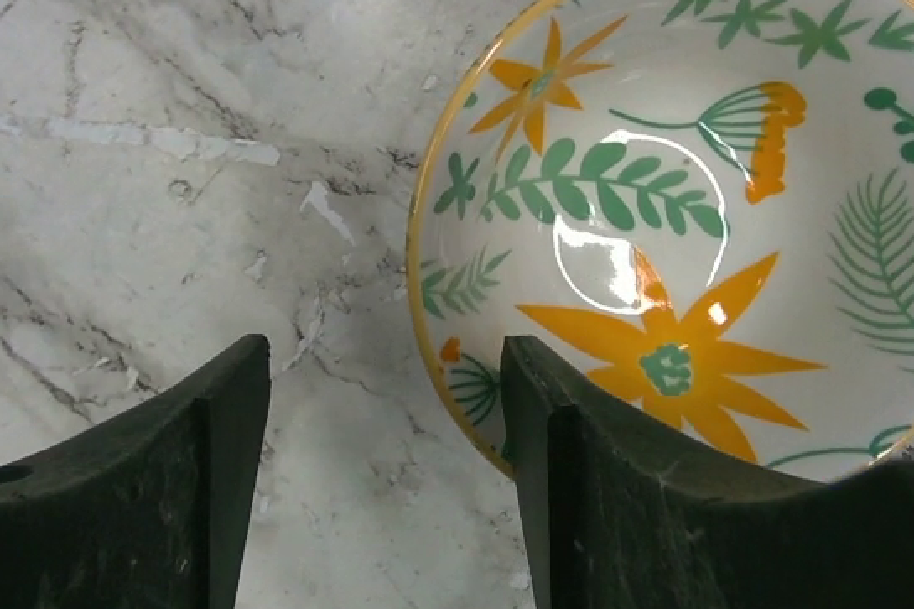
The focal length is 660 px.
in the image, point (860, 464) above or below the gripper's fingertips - below
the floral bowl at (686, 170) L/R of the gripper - right
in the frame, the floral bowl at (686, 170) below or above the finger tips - above
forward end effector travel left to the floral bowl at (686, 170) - 5 centimetres
